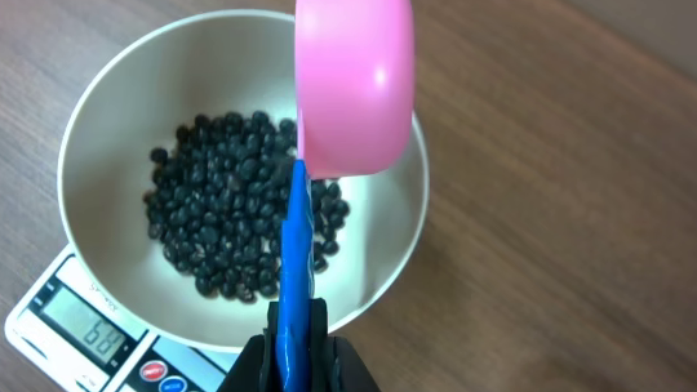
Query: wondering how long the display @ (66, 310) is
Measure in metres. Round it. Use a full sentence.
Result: Tip to tip, the display @ (66, 310) measures about 0.05 metres.
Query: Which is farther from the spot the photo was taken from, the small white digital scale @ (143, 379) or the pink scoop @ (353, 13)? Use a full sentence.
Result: Seen from the camera, of the small white digital scale @ (143, 379) and the pink scoop @ (353, 13) the further one is the small white digital scale.
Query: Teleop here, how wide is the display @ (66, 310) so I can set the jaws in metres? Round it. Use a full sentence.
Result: A gripper closing on the display @ (66, 310) needs an opening of about 0.02 metres.
